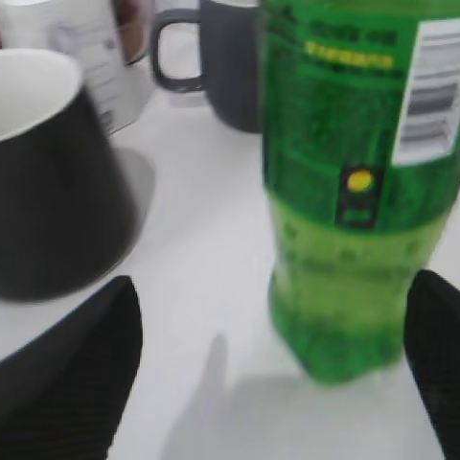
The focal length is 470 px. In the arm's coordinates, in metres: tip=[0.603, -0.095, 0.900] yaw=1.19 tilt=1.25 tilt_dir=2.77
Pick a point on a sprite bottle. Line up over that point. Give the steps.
Sprite bottle: at (373, 172)
Where the gripper would land: (279, 423)
Gap right in the picture ≈ 0.023 m
Gap up in the picture ≈ 0.015 m
Picture right, in the arm's axes = (cos(yaw), sin(yaw)) = (cos(1.19), sin(1.19)) = (0.372, 0.928)
Picture up, in the arm's axes = (-sin(yaw), cos(yaw)) = (-0.928, 0.372)
Move = gap right · picture right + gap up · picture up = 0.023 · (0.372, 0.928) + 0.015 · (-0.928, 0.372) = (-0.005, 0.027) m
New position = tip + move = (0.603, -0.095) + (-0.005, 0.027) = (0.598, -0.068) m
Length of the move = √((-0.005)² + 0.027²) = 0.027 m
Lined up already (within 0.02 m)? 0.027 ≥ 0.02, so no
